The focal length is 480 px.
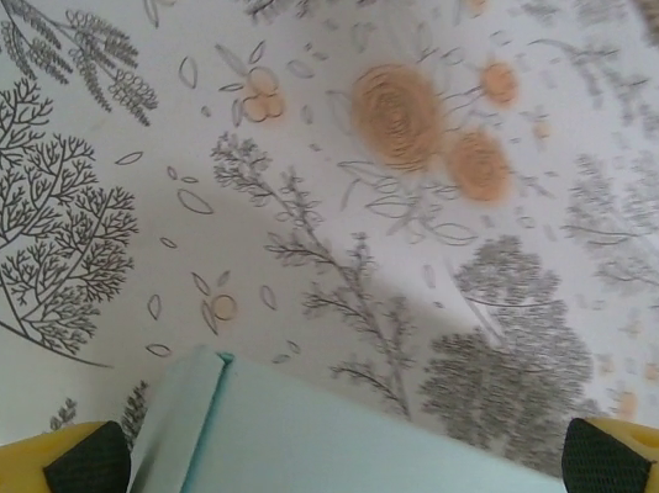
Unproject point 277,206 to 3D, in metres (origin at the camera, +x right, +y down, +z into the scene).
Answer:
(-0.017, -0.013, 0.154)

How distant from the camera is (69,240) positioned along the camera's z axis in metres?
0.127

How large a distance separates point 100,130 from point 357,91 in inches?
3.34

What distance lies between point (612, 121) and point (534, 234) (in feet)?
0.271

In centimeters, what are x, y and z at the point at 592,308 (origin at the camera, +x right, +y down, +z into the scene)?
(12.3, 2.9, 22.1)

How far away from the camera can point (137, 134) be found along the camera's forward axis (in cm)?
13.7

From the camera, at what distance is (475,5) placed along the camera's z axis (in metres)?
0.200

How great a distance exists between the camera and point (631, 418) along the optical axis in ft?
0.749

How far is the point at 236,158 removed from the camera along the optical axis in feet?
0.491

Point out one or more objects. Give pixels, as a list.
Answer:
- paper box (344, 476)

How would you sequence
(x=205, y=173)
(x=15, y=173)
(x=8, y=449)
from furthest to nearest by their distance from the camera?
(x=205, y=173) > (x=15, y=173) > (x=8, y=449)

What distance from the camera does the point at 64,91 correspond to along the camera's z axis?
0.426 feet

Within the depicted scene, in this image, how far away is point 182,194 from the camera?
14.1 centimetres

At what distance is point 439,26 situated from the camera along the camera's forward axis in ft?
0.625

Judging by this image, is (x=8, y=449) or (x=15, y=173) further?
(x=15, y=173)

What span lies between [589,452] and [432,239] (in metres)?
0.106

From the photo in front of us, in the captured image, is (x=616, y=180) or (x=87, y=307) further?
(x=616, y=180)

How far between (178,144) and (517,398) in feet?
0.533
